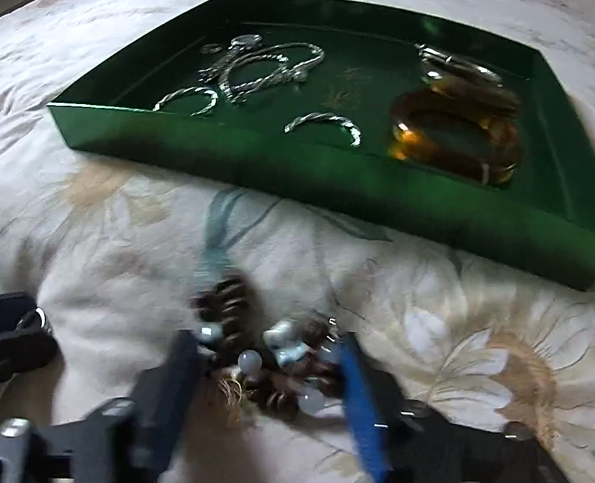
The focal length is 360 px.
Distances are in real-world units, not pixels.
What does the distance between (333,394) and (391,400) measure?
0.021 meters

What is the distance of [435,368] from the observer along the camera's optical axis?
0.344 feet

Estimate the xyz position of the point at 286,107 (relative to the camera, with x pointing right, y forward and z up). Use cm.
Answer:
(-0.5, 19.6, 7.7)

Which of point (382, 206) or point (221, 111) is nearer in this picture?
point (382, 206)

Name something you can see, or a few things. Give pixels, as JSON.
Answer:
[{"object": "brown-and-white beaded bracelet", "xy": [259, 362]}]

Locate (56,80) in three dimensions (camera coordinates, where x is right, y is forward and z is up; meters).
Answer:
(-0.225, 0.260, 0.156)

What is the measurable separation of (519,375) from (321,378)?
2.78 inches

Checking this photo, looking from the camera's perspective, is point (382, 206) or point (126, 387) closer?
point (126, 387)

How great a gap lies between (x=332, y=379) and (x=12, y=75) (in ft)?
1.596

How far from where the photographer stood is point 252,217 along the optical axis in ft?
0.468

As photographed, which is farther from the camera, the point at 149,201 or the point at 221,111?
the point at 221,111

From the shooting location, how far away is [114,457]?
57 millimetres

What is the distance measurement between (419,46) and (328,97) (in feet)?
0.420

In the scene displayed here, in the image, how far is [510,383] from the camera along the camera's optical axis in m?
0.100

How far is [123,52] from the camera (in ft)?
0.665

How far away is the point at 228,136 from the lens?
0.138 metres

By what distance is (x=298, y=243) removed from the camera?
13.5 centimetres

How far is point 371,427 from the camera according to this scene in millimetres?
75
